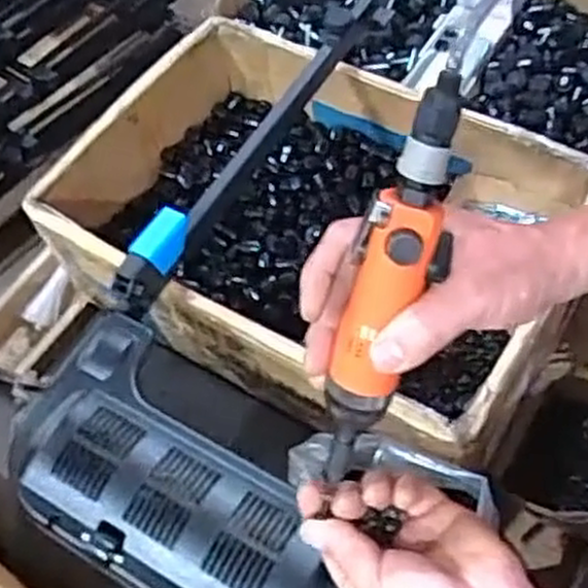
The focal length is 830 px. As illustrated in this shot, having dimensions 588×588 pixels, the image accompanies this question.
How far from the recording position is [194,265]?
99.8 centimetres

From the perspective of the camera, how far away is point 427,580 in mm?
484

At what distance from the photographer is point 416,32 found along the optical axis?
3.535 feet

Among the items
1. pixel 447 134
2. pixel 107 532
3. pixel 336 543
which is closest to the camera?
pixel 447 134

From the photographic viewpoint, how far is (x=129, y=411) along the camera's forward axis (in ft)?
2.219

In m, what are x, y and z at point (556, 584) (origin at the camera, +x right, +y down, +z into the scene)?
(0.255, 0.278, 0.813)

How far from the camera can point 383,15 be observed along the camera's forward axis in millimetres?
927

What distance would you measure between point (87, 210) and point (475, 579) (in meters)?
0.626

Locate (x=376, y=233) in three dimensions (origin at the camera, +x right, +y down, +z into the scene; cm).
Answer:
(4.4, -3.3, 43.7)

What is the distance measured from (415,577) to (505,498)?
36.0cm

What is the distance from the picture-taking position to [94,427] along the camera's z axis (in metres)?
0.671

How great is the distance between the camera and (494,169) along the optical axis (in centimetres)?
90.7

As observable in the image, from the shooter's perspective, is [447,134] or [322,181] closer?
[447,134]

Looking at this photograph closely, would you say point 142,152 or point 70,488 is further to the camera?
point 142,152

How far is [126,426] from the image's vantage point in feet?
2.196

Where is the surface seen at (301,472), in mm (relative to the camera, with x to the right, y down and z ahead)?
(8, 146, 711)

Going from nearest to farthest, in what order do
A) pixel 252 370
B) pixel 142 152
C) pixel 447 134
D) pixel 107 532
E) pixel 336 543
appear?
pixel 447 134 < pixel 336 543 < pixel 107 532 < pixel 252 370 < pixel 142 152

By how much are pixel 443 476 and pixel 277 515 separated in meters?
0.163

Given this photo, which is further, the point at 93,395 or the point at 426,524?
the point at 93,395

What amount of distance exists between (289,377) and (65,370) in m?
0.200

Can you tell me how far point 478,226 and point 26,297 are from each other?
0.767m

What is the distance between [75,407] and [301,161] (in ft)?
1.454

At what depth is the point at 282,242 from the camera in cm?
97.1
